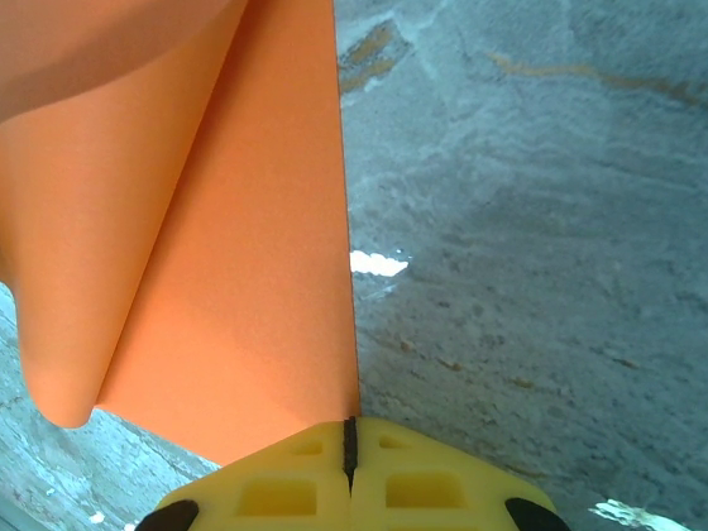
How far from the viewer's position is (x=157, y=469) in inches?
5.76

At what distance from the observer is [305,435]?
3.26 inches

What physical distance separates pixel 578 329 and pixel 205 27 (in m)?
0.065

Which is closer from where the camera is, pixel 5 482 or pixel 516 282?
pixel 516 282

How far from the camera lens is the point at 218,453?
12.4 cm

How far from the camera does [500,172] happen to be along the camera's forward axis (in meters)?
0.062

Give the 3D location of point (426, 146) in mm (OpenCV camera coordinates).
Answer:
(10, -16, 65)

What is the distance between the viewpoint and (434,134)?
64 millimetres

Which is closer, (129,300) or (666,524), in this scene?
(666,524)

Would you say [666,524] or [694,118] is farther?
[666,524]

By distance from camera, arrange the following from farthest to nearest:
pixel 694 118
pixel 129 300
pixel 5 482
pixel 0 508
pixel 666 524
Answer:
pixel 0 508 → pixel 5 482 → pixel 129 300 → pixel 666 524 → pixel 694 118

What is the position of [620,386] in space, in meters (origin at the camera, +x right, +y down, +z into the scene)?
(0.035, 0.016, 0.065)

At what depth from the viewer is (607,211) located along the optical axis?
5.8cm

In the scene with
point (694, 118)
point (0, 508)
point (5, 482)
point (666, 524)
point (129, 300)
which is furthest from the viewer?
point (0, 508)

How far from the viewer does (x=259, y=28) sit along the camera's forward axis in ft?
0.226

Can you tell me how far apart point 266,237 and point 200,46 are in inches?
1.23

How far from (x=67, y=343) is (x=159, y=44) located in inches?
2.71

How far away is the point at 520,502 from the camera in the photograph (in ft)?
0.204

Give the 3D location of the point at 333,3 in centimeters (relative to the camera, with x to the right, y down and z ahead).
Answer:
(-0.3, -3.4, 6.3)

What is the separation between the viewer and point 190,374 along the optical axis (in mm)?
114

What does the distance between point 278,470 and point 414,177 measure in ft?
0.152

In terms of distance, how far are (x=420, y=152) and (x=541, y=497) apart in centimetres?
4.9
